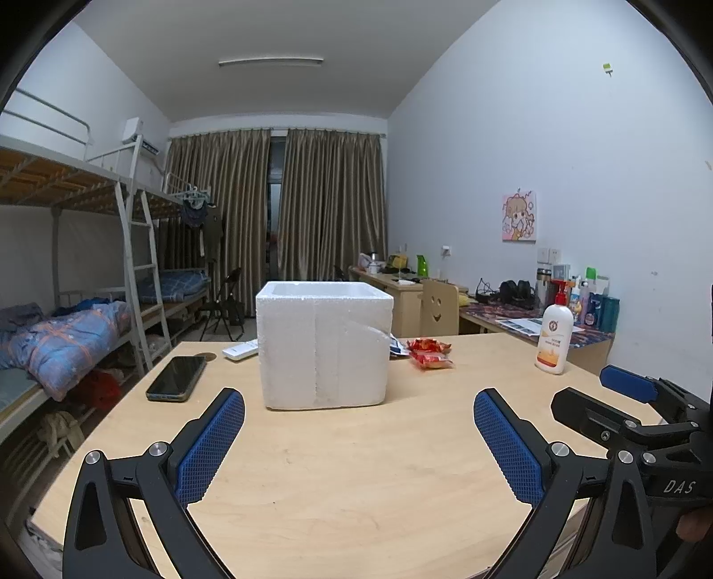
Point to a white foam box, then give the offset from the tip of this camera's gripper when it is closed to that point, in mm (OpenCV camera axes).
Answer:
(322, 345), offset (-45, 10, 215)

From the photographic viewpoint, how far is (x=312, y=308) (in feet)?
1.090

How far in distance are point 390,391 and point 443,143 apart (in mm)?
2479

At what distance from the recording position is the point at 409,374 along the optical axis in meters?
0.494

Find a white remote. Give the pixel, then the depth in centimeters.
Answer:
[240, 348], 52.6 centimeters

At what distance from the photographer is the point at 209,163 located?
3065mm

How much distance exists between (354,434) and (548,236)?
1.433 m

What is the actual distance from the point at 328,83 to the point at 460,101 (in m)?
1.809

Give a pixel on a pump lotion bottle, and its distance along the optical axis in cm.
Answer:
(555,336), 46.3 cm

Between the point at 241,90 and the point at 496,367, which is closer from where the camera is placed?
the point at 496,367

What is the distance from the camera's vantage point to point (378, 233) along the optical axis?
12.390ft

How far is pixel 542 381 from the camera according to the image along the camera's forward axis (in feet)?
1.451

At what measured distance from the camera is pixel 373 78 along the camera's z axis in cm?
240.4

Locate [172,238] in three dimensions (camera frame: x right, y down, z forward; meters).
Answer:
(-2.650, -1.023, 3.163)

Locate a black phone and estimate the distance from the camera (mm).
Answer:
(175,377), 385 mm

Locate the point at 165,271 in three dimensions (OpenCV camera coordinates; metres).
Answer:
(-2.583, -0.514, 2.998)

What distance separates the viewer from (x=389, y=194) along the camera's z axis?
3.625 m

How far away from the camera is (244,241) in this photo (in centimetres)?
343.7

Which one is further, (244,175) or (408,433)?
(244,175)

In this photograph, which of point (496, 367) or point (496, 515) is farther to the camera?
point (496, 367)

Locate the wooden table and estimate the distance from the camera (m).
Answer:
(357,466), 0.258 m

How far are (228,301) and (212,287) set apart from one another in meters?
0.736
